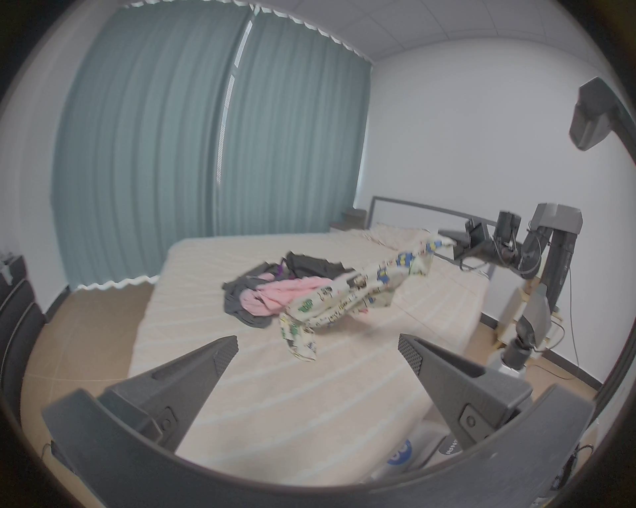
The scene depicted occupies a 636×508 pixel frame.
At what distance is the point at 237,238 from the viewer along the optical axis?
124.7cm

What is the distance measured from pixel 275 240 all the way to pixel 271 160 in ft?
2.633

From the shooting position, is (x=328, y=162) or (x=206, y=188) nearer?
(x=206, y=188)

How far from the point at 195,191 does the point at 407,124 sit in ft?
7.251

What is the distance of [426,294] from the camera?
2.431ft

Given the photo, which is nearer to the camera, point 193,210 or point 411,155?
point 193,210

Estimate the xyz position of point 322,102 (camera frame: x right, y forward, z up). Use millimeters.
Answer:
(53, 1479, 1655)

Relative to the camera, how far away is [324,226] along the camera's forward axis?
2.129 m

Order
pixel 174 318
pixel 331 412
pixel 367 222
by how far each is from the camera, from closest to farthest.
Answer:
1. pixel 331 412
2. pixel 174 318
3. pixel 367 222

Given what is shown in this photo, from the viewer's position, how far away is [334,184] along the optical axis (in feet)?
6.571

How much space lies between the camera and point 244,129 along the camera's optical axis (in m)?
1.211

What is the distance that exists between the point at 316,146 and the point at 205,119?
1117 mm

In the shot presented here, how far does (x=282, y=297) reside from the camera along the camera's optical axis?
502mm

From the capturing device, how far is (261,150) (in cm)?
137.8

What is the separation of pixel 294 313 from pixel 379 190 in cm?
192.2

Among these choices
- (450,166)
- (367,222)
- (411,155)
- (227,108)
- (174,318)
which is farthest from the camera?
(367,222)

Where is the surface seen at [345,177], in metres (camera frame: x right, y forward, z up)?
(0.369, 2.074, 0.992)

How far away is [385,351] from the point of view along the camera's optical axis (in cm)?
41.9

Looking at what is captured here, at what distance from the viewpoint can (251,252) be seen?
998 mm

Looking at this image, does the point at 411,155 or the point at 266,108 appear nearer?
the point at 266,108

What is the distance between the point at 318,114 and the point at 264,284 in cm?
188.1

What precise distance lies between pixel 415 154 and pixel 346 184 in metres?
0.921

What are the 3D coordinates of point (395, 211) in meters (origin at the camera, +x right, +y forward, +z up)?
(0.863, 1.765, 0.480)
